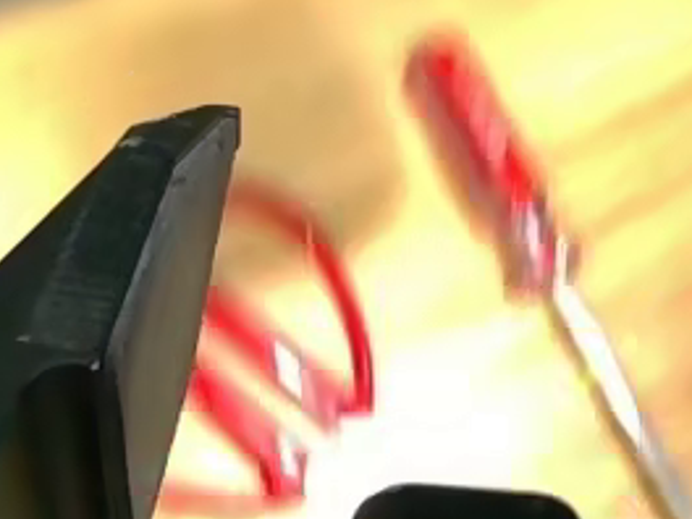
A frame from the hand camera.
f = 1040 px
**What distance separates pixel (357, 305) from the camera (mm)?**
321 mm.

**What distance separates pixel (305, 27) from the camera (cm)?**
35.7 cm.

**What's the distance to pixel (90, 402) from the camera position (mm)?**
83 mm.

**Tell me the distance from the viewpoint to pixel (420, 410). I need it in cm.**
30.9 cm.

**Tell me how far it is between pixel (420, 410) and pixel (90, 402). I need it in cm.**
23.2 cm.

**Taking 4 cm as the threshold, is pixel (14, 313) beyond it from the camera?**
Yes.

